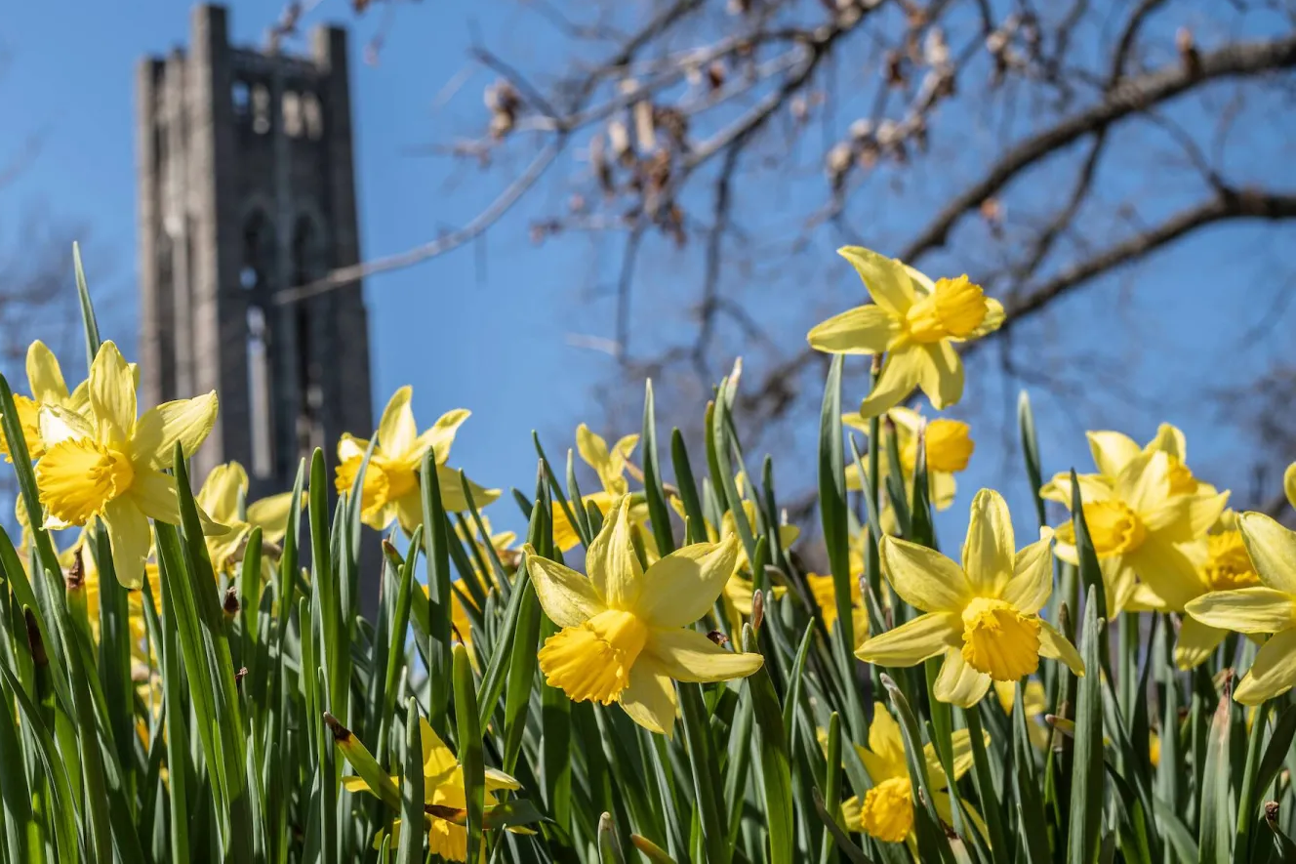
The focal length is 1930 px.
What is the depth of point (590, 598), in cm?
64.9
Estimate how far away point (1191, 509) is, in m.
0.808
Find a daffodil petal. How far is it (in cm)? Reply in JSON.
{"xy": [698, 657], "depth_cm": 63.4}
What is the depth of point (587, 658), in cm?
63.6
